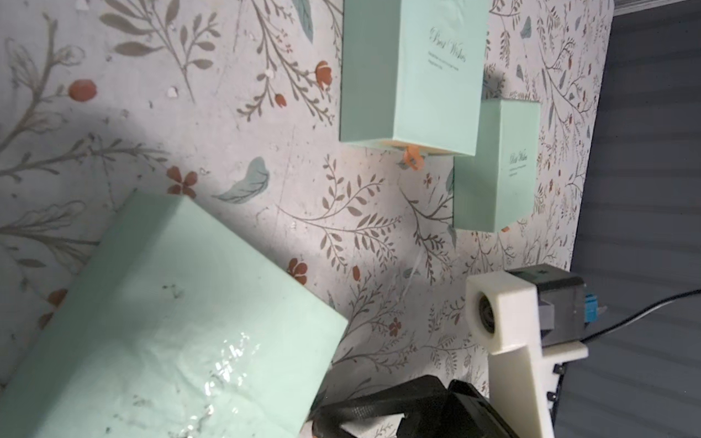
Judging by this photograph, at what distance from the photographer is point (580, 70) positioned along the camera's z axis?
0.557m

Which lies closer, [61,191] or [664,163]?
[61,191]

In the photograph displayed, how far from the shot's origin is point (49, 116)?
0.363 feet

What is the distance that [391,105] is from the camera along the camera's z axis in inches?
7.00

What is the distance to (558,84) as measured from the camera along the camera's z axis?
0.486 m

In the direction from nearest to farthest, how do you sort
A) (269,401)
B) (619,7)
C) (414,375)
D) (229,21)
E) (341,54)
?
(269,401), (229,21), (341,54), (414,375), (619,7)

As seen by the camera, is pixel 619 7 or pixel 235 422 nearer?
pixel 235 422

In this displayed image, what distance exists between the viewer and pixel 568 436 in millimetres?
668

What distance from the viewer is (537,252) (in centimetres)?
49.8

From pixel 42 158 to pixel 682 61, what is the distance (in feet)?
2.800

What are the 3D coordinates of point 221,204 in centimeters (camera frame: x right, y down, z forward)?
(-5.2, -0.5, 15.1)

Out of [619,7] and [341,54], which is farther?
[619,7]

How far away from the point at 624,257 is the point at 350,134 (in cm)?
67.3

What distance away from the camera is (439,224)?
0.953 ft

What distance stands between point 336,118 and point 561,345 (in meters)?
0.145

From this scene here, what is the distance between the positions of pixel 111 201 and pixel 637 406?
811 millimetres

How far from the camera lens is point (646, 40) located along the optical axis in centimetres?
67.4

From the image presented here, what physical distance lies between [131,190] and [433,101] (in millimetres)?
146

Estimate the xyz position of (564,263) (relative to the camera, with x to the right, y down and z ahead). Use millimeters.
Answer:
(365, 74, 629)

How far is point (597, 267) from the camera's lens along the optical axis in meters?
0.674

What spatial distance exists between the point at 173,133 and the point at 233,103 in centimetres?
2.8

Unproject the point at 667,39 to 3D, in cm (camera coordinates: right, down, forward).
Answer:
(53.0, -27.6, 65.5)

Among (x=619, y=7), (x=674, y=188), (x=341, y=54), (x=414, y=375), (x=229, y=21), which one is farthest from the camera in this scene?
(x=619, y=7)
